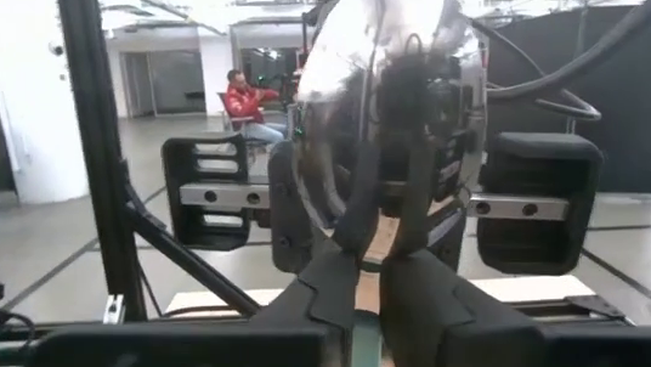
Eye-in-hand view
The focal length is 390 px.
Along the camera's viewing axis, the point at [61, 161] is 4171 mm out.
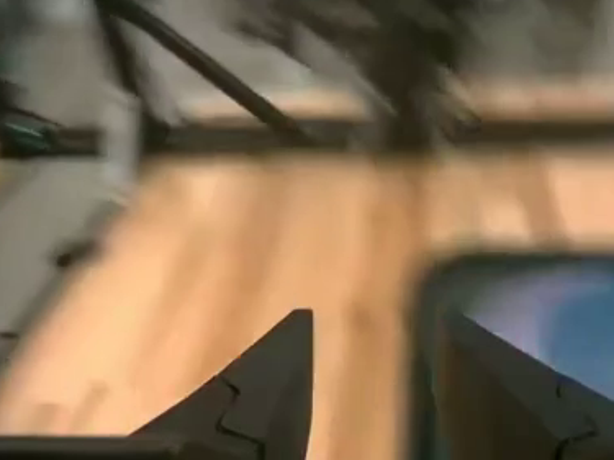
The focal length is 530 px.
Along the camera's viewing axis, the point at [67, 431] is 438 mm out.
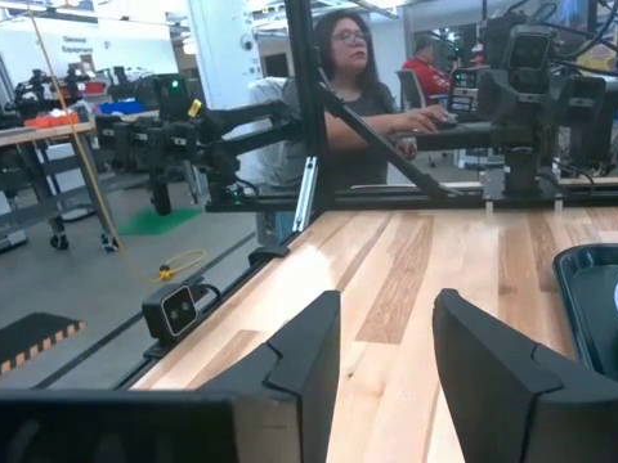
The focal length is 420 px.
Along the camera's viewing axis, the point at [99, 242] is 3865 mm out.
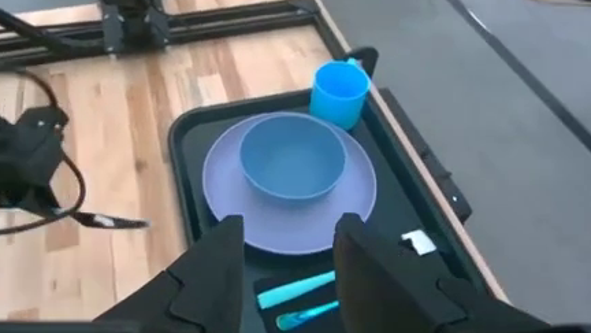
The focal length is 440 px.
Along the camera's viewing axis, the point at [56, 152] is 441 mm out.
